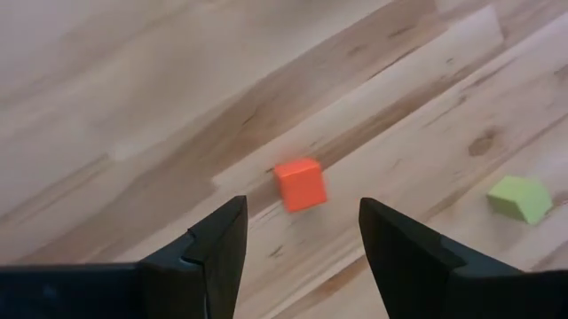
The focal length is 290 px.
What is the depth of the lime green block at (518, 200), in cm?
27.6
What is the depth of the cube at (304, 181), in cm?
20.2
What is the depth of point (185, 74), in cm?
19.6
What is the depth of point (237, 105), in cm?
20.7
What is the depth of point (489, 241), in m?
0.282
